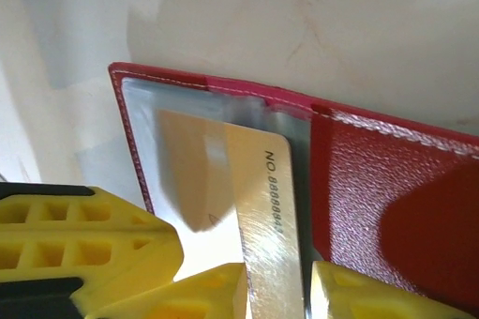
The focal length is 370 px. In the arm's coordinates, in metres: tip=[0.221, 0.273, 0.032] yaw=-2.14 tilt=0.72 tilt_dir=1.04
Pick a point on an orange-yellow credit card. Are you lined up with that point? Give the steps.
Orange-yellow credit card: at (254, 183)
Going straight down, the gripper lands at: (300, 262)
Error right in the picture ~ -0.015 m
Error up in the picture ~ 0.019 m
Picture right, in the arm's axes = (cos(yaw), sin(yaw)) = (cos(-2.14), sin(-2.14)) = (-0.539, -0.842)
Picture up, in the arm's axes = (-sin(yaw), cos(yaw)) = (0.842, -0.539)
Move = error right * picture right + error up * picture up = -0.015 * (-0.539, -0.842) + 0.019 * (0.842, -0.539) = (0.024, 0.002) m
New position = tip + move = (0.221, 0.273) + (0.024, 0.002) = (0.245, 0.275) m
Length of the move = sqrt(0.024**2 + 0.002**2) = 0.024 m
Lined up (within 0.02 m)? 0.024 >= 0.02, so no
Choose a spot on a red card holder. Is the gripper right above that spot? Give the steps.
Red card holder: at (458, 219)
Going straight down, the gripper lands at: (300, 262)
Error right in the picture ~ 0.033 m
Error up in the picture ~ 0.027 m
Picture right, in the arm's axes = (cos(yaw), sin(yaw)) = (cos(-2.14), sin(-2.14)) = (-0.539, -0.842)
Picture up, in the arm's axes = (-sin(yaw), cos(yaw)) = (0.842, -0.539)
Move = error right * picture right + error up * picture up = 0.033 * (-0.539, -0.842) + 0.027 * (0.842, -0.539) = (0.005, -0.042) m
New position = tip + move = (0.221, 0.273) + (0.005, -0.042) = (0.226, 0.231) m
Length of the move = sqrt(0.005**2 + (-0.042)**2) = 0.042 m
Lined up (within 0.02 m)? 0.042 >= 0.02, so no
